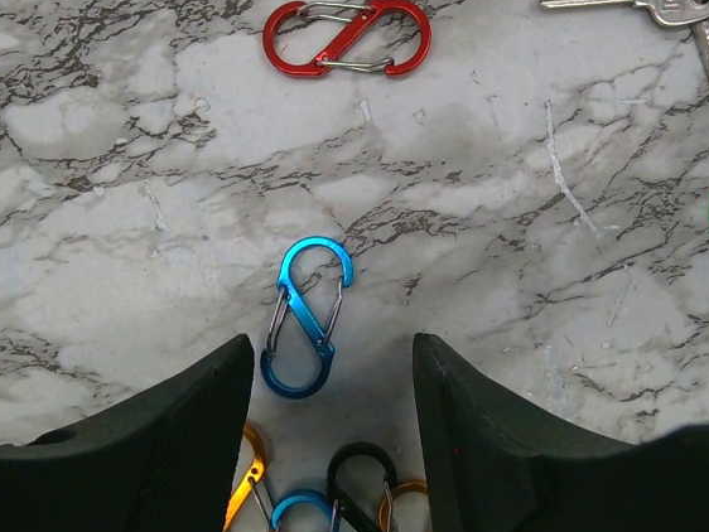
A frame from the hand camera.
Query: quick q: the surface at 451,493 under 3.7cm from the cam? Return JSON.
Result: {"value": false}
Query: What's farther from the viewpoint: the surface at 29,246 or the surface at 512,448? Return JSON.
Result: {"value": "surface at 29,246"}
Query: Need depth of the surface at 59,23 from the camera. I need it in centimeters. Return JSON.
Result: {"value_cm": 16}
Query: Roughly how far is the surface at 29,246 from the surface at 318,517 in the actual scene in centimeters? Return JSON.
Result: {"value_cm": 13}
